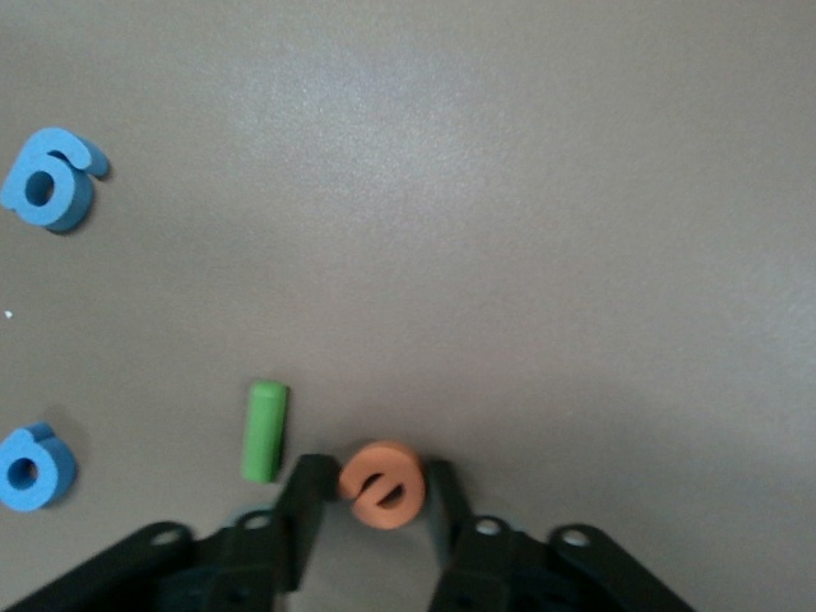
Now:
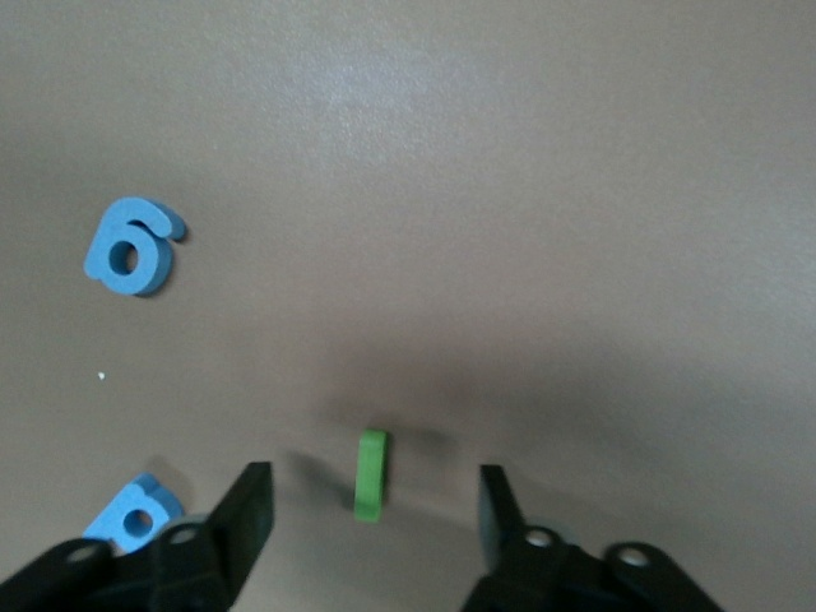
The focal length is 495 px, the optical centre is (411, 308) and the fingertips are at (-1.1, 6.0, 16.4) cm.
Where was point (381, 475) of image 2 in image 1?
[276, 432]
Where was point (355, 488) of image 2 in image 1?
[242, 443]
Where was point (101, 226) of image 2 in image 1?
[21, 154]
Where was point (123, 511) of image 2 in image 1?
[8, 459]
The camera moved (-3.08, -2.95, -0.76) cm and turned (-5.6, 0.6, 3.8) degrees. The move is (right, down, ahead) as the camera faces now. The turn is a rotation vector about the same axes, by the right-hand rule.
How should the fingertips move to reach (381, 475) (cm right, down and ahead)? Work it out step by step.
Same point in image 1: (276, 432)
Lens distortion: small
Corrected for the turn = (276, 432) rotated by (5.6, -0.6, -3.8) degrees = (280, 391)
Shift in x = 280 - 381 = -101 px
Pixels from centre = 280 - 411 = -131 px
Depth = (focal length · move right - pixels from centre · move ahead) / shift = (495 · (-3.08) - (-131) · (-0.76)) / (-101) = (-1524.6 - 99.56) / (-101) = -1624.16 / (-101) = 16.1 cm
Right of the camera = (x - centre x) · depth / focal length = (381 - 411) · 16.1 / 495 = -1.0 cm
Down from the camera = (y - centre y) · depth / focal length = (475 - 308) · 16.1 / 495 = 5.4 cm
From the fingertips = (right, down, depth) - fingertips = (-1.0, 5.4, 16.1) - (-1.1, 6.0, 16.4) = (0.1, -0.6, -0.3) cm
Between the fingers? yes
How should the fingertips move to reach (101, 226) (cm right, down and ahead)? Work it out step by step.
Same point in image 1: (21, 154)
Lens distortion: small
Corrected for the turn = (21, 154) rotated by (5.6, -0.6, -3.8) degrees = (-12, 126)
Shift in x = -12 - 101 = -113 px
Pixels from centre = -12 - 411 = -423 px
Depth = (focal length · move right - pixels from centre · move ahead) / shift = (495 · (-3.08) - (-423) · (-0.76)) / (-113) = (-1524.6 - 321.48) / (-113) = -1846.08 / (-113) = 16.3 cm
Right of the camera = (x - centre x) · depth / focal length = (101 - 411) · 16.3 / 495 = -10.2 cm
Down from the camera = (y - centre y) · depth / focal length = (226 - 308) · 16.3 / 495 = -2.7 cm
From the fingertips = (right, down, depth) - fingertips = (-10.2, -2.7, 16.3) - (-1.1, 6.0, 16.4) = (-9.1, -8.7, -0.1) cm
Between the fingers? no
